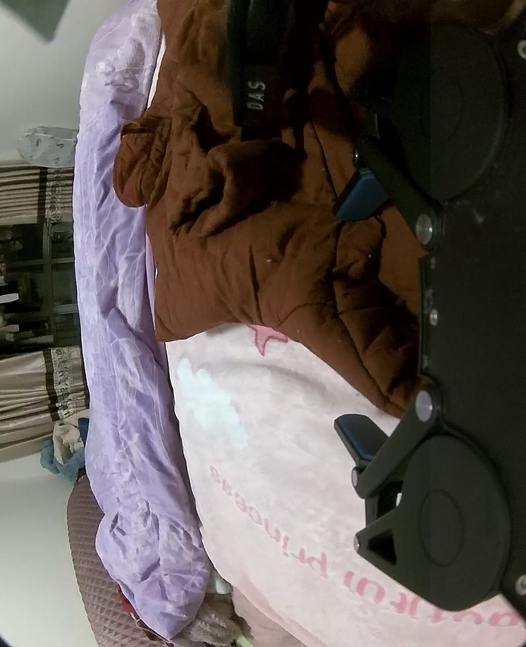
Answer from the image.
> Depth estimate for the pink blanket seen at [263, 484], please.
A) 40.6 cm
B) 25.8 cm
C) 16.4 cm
B
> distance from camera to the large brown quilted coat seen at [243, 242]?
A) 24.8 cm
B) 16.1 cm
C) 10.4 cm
B
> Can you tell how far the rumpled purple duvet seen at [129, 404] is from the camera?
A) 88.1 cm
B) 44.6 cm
B
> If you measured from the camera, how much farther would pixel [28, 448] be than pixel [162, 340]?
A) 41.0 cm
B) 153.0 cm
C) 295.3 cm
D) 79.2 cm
B
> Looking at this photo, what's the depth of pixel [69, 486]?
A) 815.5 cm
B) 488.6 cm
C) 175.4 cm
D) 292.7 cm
C
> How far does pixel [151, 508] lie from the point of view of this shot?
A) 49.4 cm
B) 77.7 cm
A
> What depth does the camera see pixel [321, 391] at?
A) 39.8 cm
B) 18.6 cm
B
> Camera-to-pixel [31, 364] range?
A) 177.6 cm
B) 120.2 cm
A
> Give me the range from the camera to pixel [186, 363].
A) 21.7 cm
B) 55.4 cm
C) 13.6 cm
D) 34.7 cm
D
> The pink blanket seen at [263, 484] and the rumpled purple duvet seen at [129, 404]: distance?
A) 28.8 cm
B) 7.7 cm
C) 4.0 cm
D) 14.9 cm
A
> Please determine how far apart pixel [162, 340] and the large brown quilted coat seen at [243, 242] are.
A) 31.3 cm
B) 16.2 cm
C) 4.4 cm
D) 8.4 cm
B
